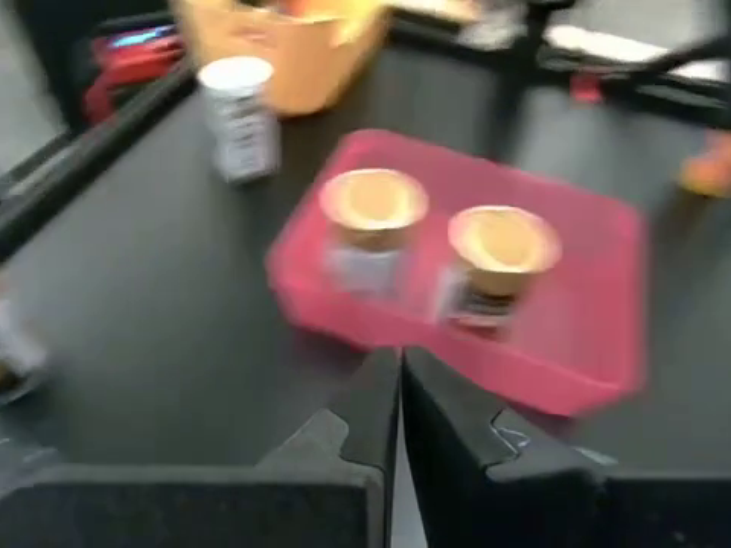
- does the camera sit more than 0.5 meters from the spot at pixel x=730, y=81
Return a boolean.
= False
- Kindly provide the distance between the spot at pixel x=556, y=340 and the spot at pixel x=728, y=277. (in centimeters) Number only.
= 20.2
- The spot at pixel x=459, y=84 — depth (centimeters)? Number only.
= 63.8
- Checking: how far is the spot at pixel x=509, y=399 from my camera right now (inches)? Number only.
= 14.6
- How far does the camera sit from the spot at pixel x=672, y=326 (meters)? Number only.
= 0.425
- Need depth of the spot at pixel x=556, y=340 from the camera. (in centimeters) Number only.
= 40.4
